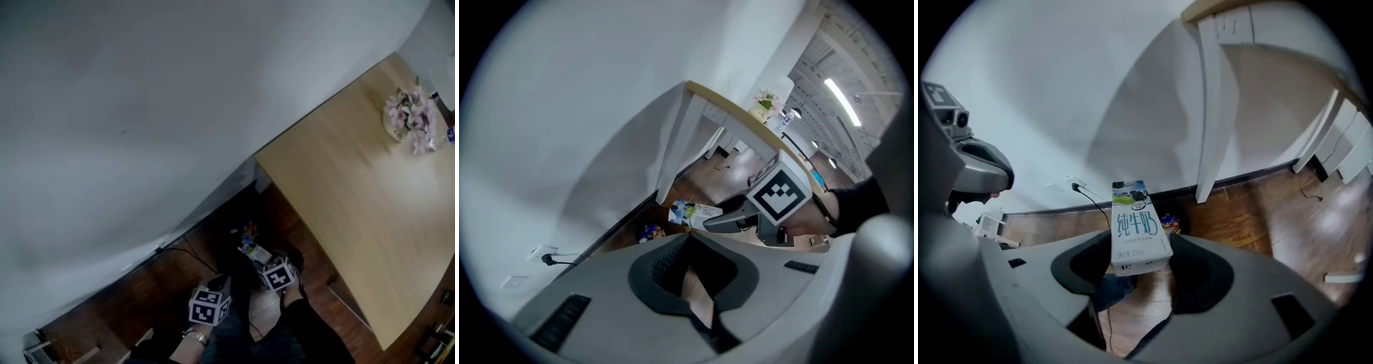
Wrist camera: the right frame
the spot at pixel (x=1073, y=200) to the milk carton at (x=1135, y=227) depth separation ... 22.6 inches
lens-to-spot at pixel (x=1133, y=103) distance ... 8.9 inches
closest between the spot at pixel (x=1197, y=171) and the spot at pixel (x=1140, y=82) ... The spot at pixel (x=1140, y=82)
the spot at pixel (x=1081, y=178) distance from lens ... 18.3 inches
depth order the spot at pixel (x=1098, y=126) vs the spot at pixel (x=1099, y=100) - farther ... The spot at pixel (x=1098, y=126)
